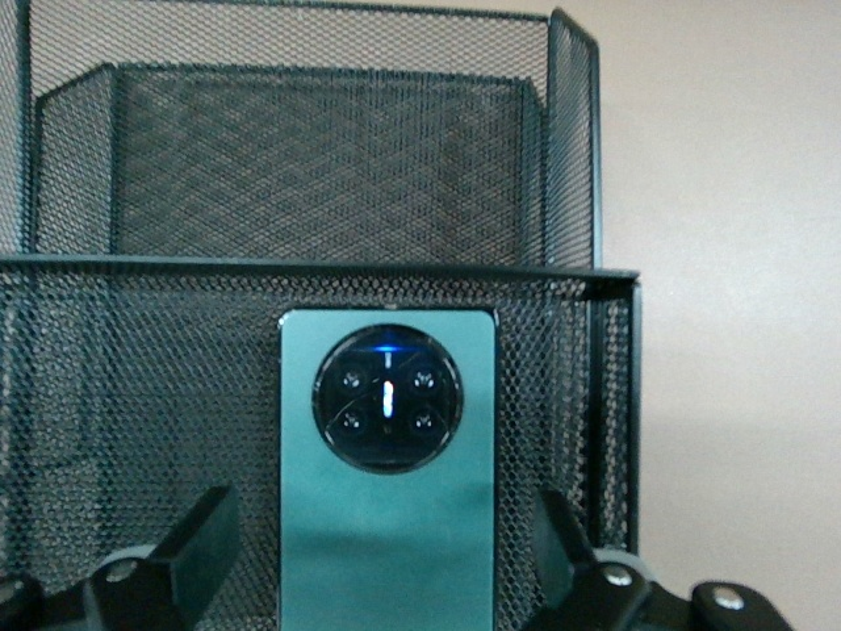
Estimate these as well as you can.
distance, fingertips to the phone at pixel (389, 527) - 0.8cm
